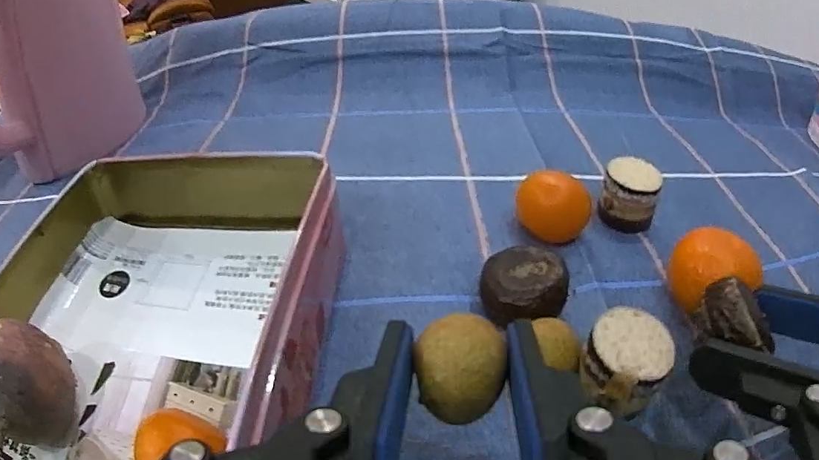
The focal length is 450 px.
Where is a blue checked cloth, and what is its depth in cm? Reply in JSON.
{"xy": [432, 106], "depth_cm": 34.3}
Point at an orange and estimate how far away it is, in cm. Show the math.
Pixel: (552, 199)
Edge pixels: (520, 183), (584, 228)
Span in the image = √((584 - 520)² + (228 - 183)²) = 78 px
Real span ≈ 3.9 cm
Distance = focal length · real span / span in the image = 450 · 3.9 / 78 = 22.5 cm
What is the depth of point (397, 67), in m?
0.363
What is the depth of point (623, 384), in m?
0.135
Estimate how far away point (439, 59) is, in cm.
36.7
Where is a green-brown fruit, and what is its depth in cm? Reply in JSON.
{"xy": [461, 360], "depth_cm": 10.6}
